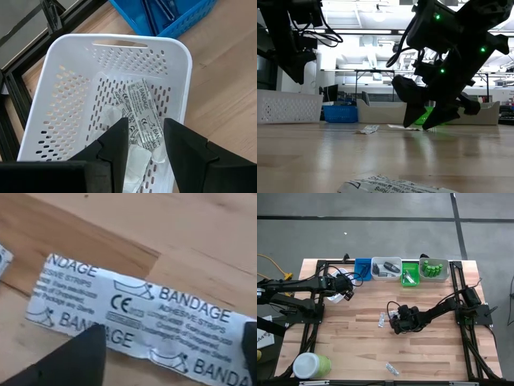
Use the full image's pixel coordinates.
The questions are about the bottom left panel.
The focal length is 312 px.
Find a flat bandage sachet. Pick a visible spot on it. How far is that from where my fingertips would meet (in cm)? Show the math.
Where the fingertips would meet: pixel (180, 333), depth ~ 10.9 cm
Flat bandage sachet: pixel (145, 325), depth ~ 11.6 cm
Forward = object depth - fingertip depth = 11.6 - 10.9 = 0.7 cm
Right of the fingertips ~ -1.3 cm
Down from the fingertips ~ -0.2 cm
Straight-line distance = sqrt(forward**2 + right**2 + down**2) = sqrt(0.7**2 + (-1.3)**2 + (-0.2)**2) = 1.5 cm
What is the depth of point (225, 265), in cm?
12.1
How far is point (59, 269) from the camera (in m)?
0.128
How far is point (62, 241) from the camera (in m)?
0.136
